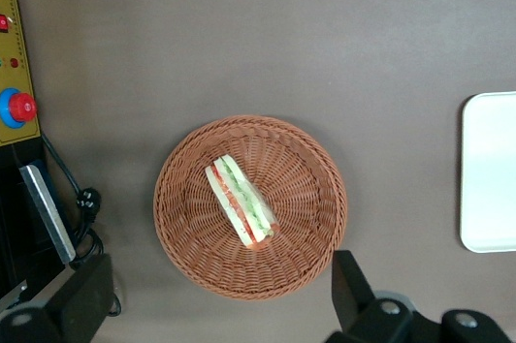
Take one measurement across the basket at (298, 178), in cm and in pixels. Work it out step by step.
Real size ≈ 29.0 cm
Opposite edges: (209, 288), (291, 125)
Size in pixels = √((291 - 209)² + (288 - 125)²) = 182 px
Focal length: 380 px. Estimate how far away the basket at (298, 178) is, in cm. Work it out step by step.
Depth = focal length · real size / size in pixels = 380 · 29.0 / 182 = 60.5 cm
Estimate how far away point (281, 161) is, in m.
0.598
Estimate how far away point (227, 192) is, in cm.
54.6
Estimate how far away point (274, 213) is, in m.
0.613
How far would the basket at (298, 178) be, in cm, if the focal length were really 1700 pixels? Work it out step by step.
Depth = focal length · real size / size in pixels = 1700 · 29.0 / 182 = 270.9 cm
